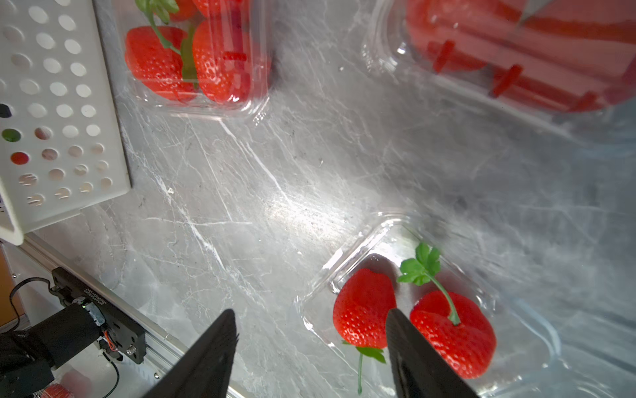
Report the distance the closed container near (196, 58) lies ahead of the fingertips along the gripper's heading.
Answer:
roughly 7.0 centimetres
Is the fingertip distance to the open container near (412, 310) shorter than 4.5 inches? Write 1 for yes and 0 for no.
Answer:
1
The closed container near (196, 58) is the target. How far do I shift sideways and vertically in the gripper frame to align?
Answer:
left by 6.1 centimetres and up by 9.5 centimetres
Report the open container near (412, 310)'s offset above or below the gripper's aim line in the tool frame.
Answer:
down by 2.7 centimetres
